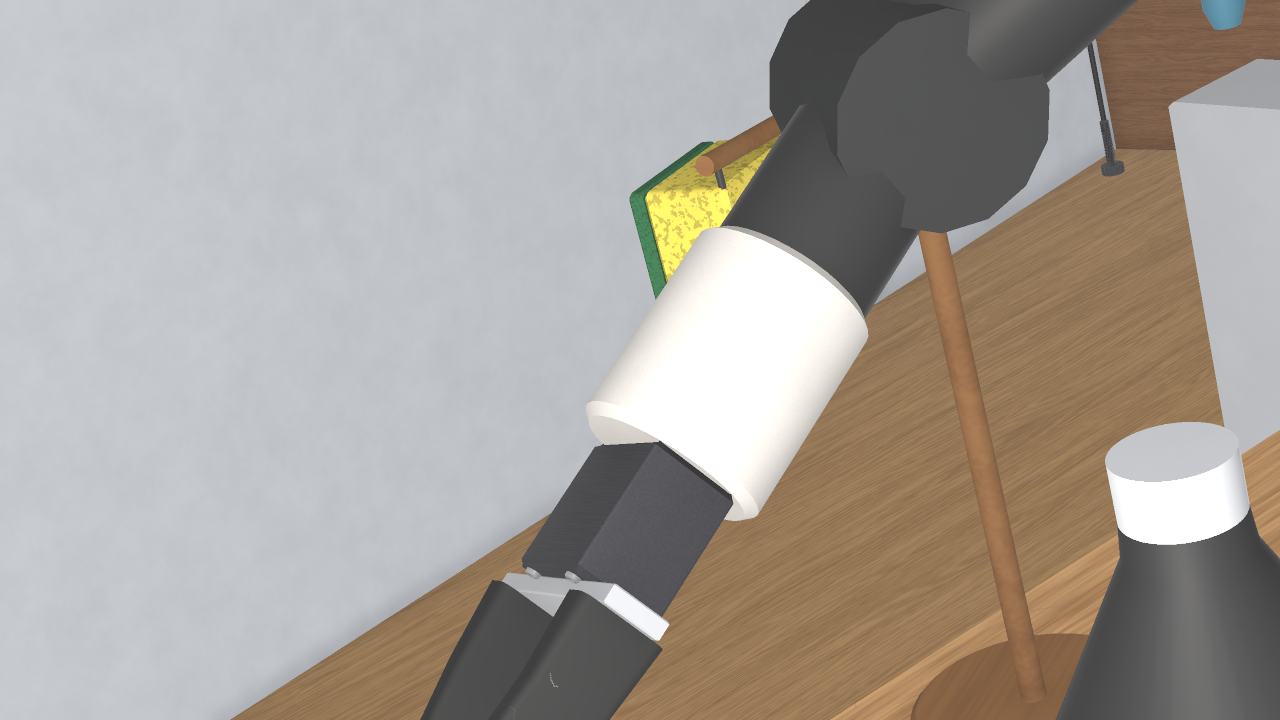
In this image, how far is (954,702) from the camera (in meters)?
0.995

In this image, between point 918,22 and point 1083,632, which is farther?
point 1083,632

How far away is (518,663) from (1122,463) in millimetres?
219

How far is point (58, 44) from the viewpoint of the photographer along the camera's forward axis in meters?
2.947

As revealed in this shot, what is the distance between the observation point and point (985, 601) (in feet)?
9.793

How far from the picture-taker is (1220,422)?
3.307 m

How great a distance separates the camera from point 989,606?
2.969 m

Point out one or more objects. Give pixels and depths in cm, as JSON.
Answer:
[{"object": "bolt", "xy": [1111, 164], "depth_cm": 93.2}]

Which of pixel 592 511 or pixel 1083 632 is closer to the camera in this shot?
pixel 592 511

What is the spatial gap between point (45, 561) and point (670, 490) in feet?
8.308

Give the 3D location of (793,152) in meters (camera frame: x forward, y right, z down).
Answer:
(0.654, 0.046, -0.062)

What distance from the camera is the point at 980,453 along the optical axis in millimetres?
935

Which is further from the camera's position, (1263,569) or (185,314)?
(185,314)

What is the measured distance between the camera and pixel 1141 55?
4.477 metres

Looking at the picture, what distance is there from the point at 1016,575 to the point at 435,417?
2531 mm

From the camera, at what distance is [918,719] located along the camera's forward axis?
3.248ft

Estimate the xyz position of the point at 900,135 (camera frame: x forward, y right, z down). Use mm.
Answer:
(644, 76, -66)

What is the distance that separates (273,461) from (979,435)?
2.411m
